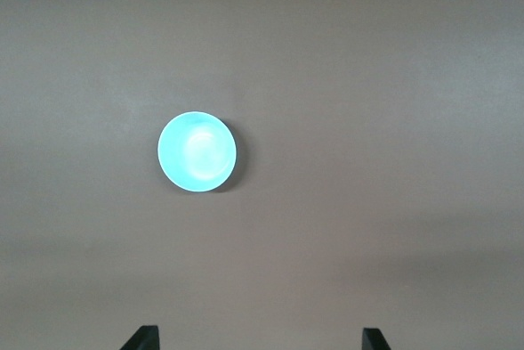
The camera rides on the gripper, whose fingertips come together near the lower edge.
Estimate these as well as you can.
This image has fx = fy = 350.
to point at the blue bowl at <197, 143> how must the gripper move in left right and up down
=> The move is 0.130 m to the left and 0.120 m up.
how far do I still have to push forward to be even with the blue bowl at <197, 143>
=> Something like 0.409 m.
